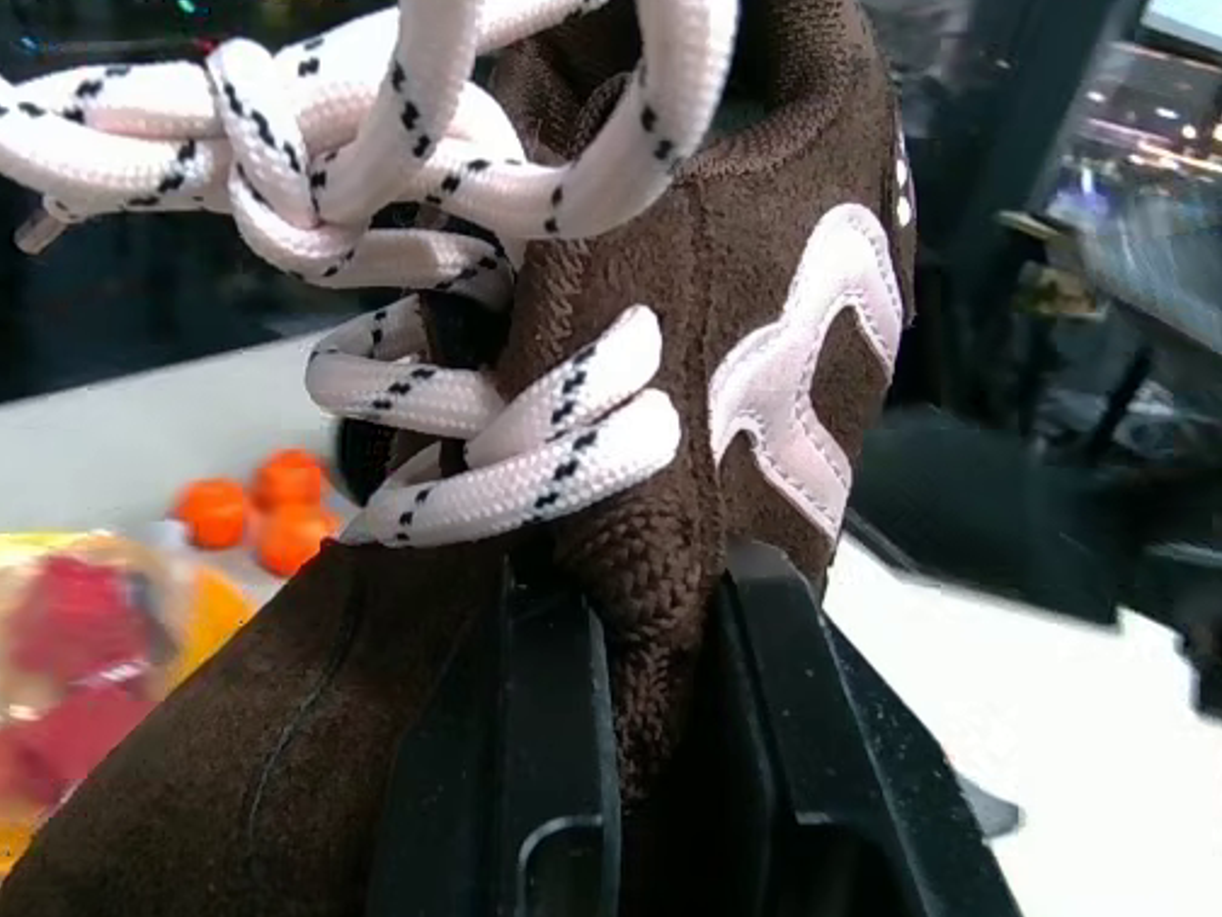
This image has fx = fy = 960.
**Question:** I'm about to grab the small orange ball at (217, 508). How wide is it?
**Answer:** 3.7 centimeters.

